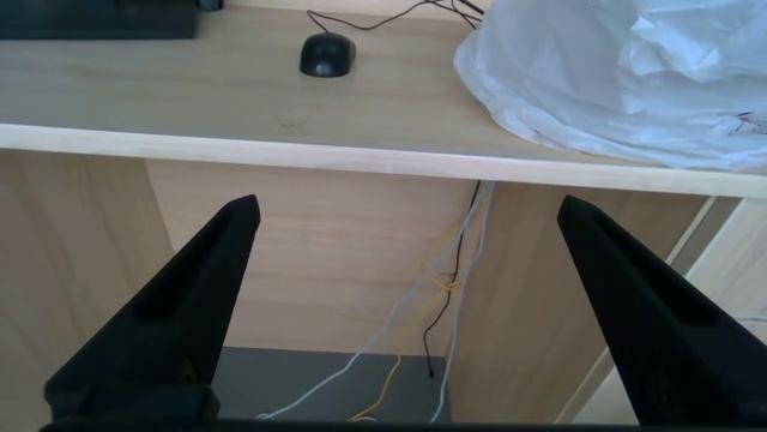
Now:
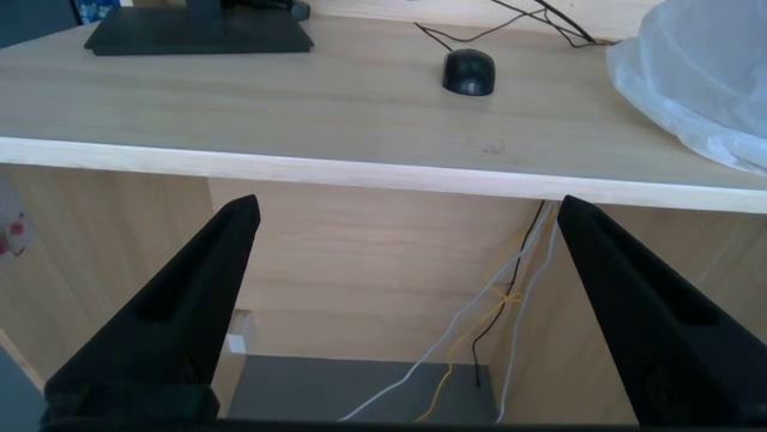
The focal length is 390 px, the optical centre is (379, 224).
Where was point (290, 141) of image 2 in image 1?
[102, 111]
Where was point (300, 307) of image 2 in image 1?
[248, 295]
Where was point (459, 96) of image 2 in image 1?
[310, 78]
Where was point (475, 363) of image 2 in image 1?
[426, 354]
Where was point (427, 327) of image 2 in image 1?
[374, 316]
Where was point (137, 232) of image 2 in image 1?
[49, 210]
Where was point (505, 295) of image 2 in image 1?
[445, 285]
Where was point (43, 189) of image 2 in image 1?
out of view
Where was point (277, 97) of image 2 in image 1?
[124, 75]
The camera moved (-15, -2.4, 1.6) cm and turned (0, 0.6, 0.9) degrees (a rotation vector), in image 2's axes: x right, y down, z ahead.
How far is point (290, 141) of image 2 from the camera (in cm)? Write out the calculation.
Match in image 1: (102, 111)
Lens distortion: small
Without the rotation = (102, 111) rotated by (0, -0.6, -0.9) degrees = (94, 115)
Disparity in x = 94 − 290 = -196 px
Pixels from centre = 94 − 379 = -285 px
Depth = (focal length × move right − pixels from centre × move ahead) / disparity = (390 × (-15) − (-285) × 1.6) / (-196) = (-5850 − (-456)) / (-196) = -5394 / (-196) = 27.5 cm
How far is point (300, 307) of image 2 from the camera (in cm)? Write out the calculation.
Match in image 1: (248, 295)
Lens distortion: small
Without the rotation = (248, 295) rotated by (0, -0.6, -0.9) degrees = (245, 297)
Disparity in x = 245 − 300 = -55 px
Pixels from centre = 245 − 379 = -134 px
Depth = (focal length × move right − pixels from centre × move ahead) / disparity = (390 × (-15) − (-134) × 1.6) / (-55) = (-5850 − (-214.4)) / (-55) = -5635.6 / (-55) = 102.5 cm
